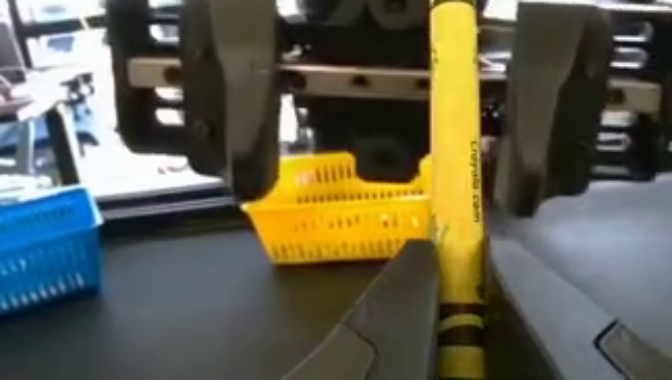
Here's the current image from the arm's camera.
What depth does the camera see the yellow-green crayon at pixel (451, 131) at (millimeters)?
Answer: 110 millimetres
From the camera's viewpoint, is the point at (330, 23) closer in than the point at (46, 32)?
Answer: yes
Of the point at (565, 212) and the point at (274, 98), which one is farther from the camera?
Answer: the point at (565, 212)
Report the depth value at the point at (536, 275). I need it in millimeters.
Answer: 87 millimetres
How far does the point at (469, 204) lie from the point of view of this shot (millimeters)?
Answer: 105 millimetres
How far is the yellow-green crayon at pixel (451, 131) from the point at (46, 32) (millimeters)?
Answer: 3334 millimetres
